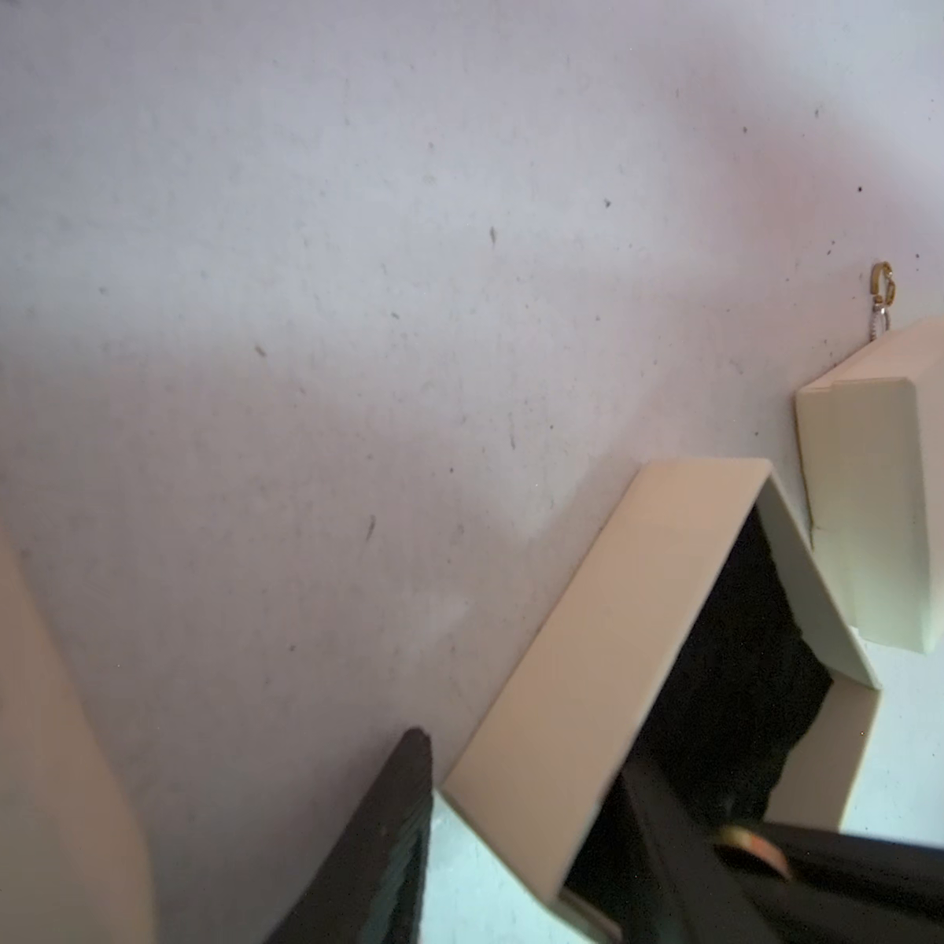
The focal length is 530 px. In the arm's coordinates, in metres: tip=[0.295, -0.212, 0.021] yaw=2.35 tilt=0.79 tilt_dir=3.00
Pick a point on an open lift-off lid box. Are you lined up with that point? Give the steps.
Open lift-off lid box: pixel (583, 654)
Where the gripper would land if it went straight down: (515, 763)
Offset right in the image ≈ 0.017 m
Offset up in the image ≈ 0.014 m
Image right, in the arm's axes = (cos(yaw), sin(yaw)) = (cos(2.35), sin(2.35)) = (-0.703, 0.711)
Image up, in the arm's axes = (-sin(yaw), cos(yaw)) = (-0.711, -0.703)
Move = offset right * image right + offset up * image up = 0.017 * (-0.703, 0.711) + 0.014 * (-0.711, -0.703) = (-0.022, 0.002) m
Target = tip + move = (0.295, -0.212) + (-0.022, 0.002) = (0.273, -0.210) m
Length of the move = sqrt((-0.022)^2 + 0.002^2) = 0.022 m
Lined up (within 0.02 m)? 0.022 >= 0.02, so no
